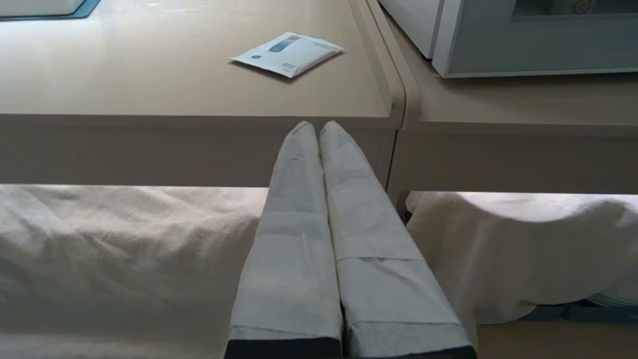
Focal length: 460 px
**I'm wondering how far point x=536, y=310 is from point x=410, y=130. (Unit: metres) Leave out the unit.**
0.576

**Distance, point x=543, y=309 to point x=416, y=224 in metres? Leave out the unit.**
0.286

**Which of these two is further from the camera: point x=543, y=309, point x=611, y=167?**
point x=543, y=309

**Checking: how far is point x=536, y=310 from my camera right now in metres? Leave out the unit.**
0.886

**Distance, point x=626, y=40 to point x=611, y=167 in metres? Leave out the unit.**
0.149

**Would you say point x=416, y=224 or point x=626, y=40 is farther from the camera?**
point x=416, y=224

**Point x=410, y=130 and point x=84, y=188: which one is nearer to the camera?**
point x=410, y=130

